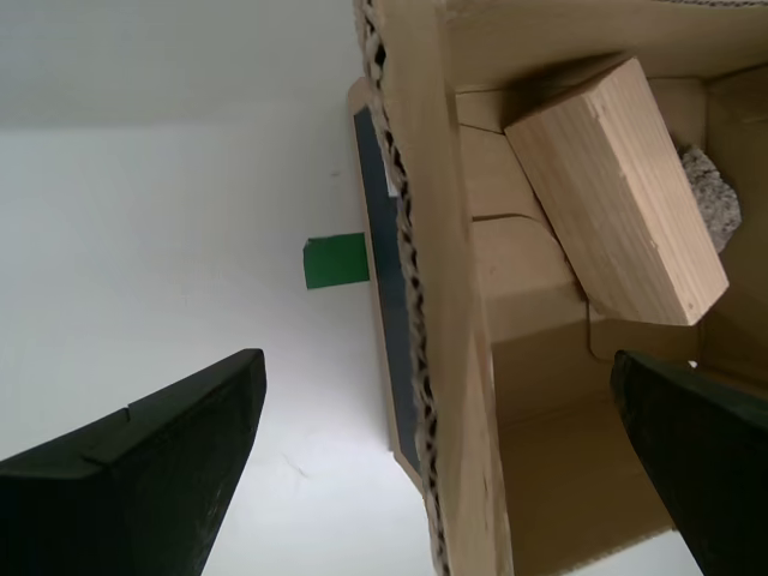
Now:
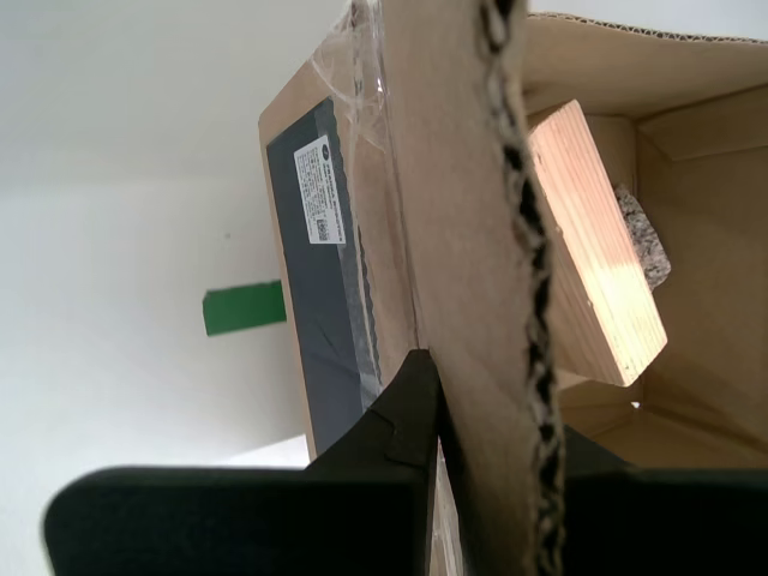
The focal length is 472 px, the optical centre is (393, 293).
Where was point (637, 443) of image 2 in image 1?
hidden
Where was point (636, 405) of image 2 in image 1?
[693, 364]
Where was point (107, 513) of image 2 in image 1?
on the gripper
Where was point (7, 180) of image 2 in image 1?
[161, 145]
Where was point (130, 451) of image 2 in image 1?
hidden
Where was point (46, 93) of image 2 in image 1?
[188, 75]
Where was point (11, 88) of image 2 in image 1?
[165, 73]
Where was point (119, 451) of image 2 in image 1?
hidden
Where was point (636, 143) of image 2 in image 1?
[708, 106]
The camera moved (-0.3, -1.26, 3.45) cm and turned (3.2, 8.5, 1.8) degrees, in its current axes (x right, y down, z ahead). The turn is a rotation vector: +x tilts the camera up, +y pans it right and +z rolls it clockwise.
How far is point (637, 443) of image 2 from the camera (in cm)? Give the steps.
Match in image 1: hidden, so can't triangulate
Depth ~ 28.7 cm
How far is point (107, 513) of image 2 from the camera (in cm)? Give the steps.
Match in image 1: it moves with the camera, so can't triangulate
Depth ~ 3.4 cm
